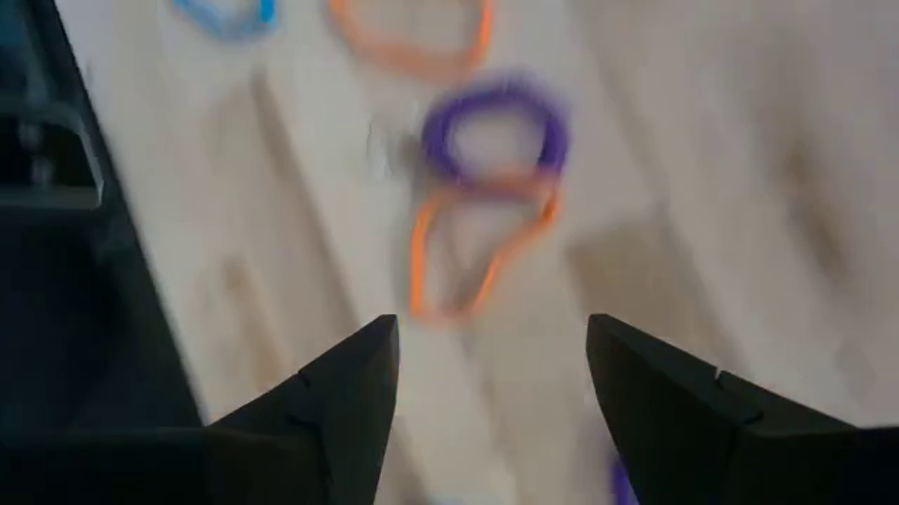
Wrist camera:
**How much does the wrist need to advance for the fingertips to be even with the purple coil located at x=495, y=129?**
Still 3.3 in.

**gripper axis vs the purple coil located at x=495, y=129: inside 0.8 in? Return a boolean.**
false

